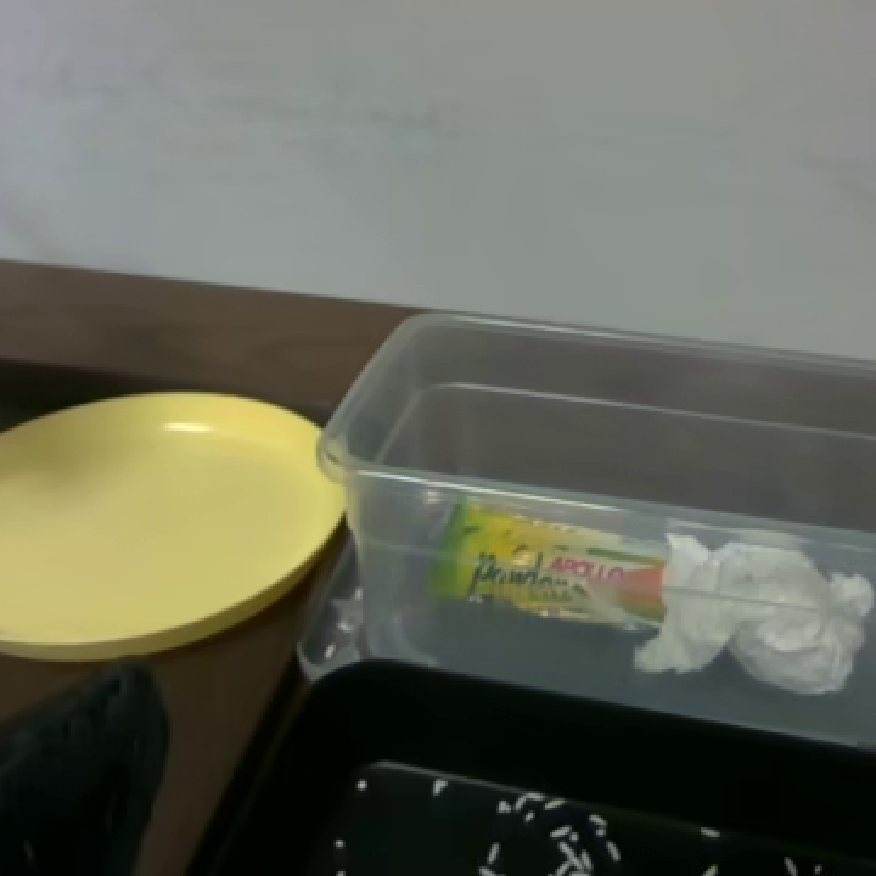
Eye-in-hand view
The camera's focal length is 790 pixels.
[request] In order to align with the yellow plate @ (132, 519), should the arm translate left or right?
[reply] left
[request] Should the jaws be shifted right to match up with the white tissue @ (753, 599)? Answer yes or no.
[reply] yes
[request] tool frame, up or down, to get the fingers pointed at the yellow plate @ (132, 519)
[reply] down
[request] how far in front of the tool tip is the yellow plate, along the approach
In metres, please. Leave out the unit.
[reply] 0.244
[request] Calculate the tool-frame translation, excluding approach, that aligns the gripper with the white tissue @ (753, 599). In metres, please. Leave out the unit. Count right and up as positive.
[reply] (0.069, -0.085)
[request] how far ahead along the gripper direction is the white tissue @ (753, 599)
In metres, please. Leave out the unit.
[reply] 0.141
